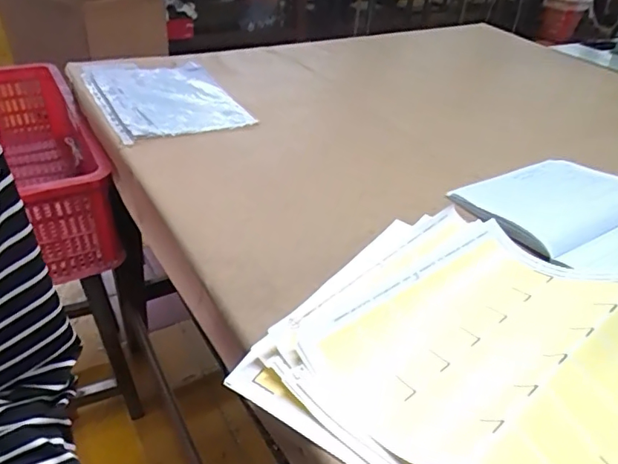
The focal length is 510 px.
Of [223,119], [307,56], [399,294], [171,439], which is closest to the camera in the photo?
[399,294]

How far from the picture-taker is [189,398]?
1.22 metres

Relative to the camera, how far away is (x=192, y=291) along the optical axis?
1.889ft

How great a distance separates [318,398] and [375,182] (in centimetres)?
90.8

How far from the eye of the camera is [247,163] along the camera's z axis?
765mm

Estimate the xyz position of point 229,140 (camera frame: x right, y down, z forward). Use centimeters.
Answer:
(-12.5, -14.4, 80.3)

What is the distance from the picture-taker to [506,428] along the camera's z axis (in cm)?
36.1

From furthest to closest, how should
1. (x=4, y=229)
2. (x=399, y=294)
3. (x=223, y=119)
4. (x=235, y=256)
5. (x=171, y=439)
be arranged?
(x=171, y=439) → (x=223, y=119) → (x=235, y=256) → (x=399, y=294) → (x=4, y=229)

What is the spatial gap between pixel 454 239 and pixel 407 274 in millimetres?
93

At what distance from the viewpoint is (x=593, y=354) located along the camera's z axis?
1.389 ft

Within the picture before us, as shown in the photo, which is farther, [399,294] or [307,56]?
[307,56]

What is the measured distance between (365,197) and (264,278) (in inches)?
30.62

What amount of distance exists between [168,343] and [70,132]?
0.60 metres

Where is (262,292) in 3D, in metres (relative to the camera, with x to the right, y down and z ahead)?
(-0.048, 0.063, 0.531)

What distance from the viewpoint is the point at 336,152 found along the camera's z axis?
1187 millimetres

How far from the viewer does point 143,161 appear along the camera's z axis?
70.3 centimetres

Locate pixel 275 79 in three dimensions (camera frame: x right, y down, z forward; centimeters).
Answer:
(-7.2, -32.2, 108.7)

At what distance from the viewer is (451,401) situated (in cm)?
41.6

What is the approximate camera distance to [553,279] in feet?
1.80

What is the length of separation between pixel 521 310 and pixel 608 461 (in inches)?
6.69

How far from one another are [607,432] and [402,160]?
32.87 inches

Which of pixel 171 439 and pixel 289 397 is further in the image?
pixel 171 439
